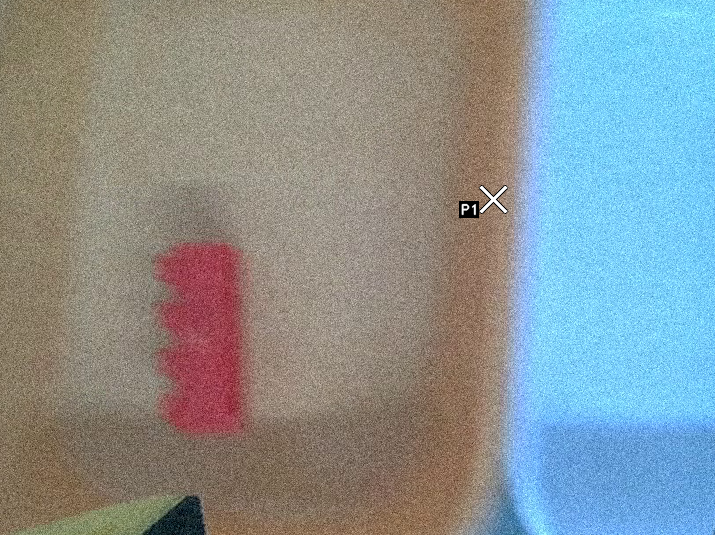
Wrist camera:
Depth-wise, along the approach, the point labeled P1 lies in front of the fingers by 6 inches.
